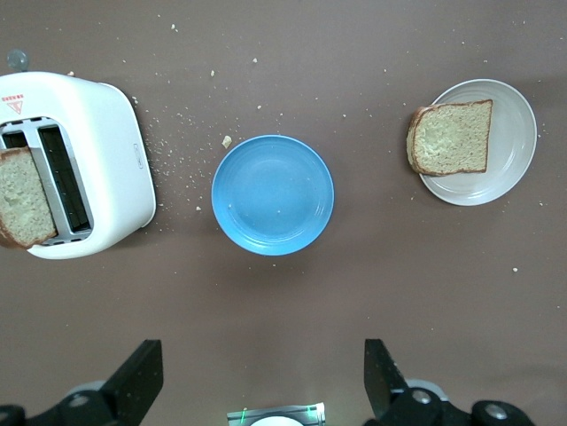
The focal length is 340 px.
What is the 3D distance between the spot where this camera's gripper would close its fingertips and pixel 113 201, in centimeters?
34.6

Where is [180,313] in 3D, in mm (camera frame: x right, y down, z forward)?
(-196, 178, 632)

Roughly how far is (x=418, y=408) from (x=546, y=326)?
74.1cm

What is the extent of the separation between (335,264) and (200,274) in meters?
0.241

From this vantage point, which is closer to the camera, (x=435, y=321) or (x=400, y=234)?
(x=400, y=234)

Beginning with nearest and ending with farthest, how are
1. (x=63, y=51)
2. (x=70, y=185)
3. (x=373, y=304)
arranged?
(x=70, y=185)
(x=63, y=51)
(x=373, y=304)

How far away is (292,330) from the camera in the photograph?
25.43 inches

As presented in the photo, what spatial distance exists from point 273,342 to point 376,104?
46.2 cm

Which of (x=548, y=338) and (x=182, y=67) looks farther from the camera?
(x=548, y=338)

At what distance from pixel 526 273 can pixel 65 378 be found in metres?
0.897

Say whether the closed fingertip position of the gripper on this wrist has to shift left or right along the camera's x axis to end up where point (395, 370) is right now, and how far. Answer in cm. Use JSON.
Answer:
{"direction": "right", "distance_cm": 4.9}

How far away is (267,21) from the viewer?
51.5cm

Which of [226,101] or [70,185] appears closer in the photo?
[70,185]

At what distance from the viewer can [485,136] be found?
0.537 m

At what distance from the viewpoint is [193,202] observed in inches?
22.86

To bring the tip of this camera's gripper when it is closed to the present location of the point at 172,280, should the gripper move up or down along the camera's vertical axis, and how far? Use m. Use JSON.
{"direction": "down", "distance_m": 0.051}

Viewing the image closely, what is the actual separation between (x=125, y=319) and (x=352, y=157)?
502mm

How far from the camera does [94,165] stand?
1.333 feet

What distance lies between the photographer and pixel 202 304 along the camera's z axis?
628mm

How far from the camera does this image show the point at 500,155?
0.565 meters

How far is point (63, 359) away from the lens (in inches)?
25.53

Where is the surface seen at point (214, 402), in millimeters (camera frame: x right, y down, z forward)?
(-144, 372, 684)

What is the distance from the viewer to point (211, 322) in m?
0.638

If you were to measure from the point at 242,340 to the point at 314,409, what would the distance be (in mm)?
215

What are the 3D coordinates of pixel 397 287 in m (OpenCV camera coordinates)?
(0.204, 0.130, 0.629)

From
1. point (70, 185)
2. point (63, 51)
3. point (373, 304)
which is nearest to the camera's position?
point (70, 185)

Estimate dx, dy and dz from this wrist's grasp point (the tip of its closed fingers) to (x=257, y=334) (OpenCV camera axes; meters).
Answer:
(-0.044, 0.158, 0.482)
